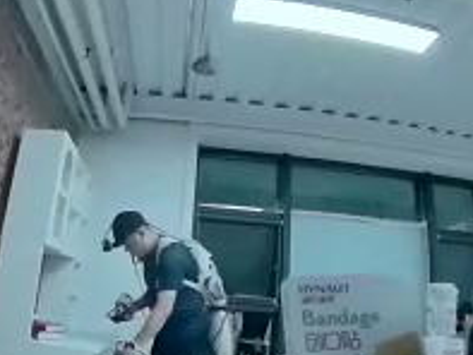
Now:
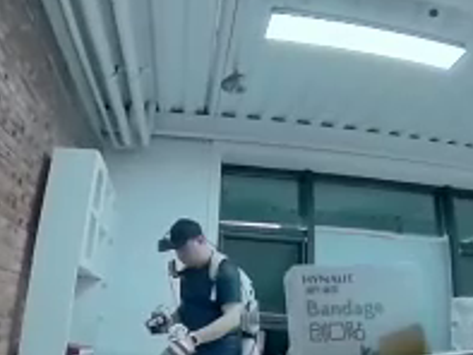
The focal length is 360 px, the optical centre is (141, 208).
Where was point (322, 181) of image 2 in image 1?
[300, 164]
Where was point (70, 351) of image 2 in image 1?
[37, 327]
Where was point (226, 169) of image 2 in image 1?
[204, 151]
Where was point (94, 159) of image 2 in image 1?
[63, 140]
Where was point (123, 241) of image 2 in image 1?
[96, 221]
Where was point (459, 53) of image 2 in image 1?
[433, 37]
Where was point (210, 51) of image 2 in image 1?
[184, 33]
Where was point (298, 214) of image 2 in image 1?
[276, 198]
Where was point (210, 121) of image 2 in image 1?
[186, 103]
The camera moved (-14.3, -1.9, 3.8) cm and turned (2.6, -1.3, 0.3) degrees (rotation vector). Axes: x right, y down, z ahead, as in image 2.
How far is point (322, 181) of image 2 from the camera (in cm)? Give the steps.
Match in image 1: (300, 164)
Lens distortion: too large to triangulate
Depth by eye ≈ 351.4 cm
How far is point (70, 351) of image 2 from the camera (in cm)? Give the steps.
Match in image 1: (37, 327)
Lens distortion: too large to triangulate
Depth by eye ≈ 178.7 cm
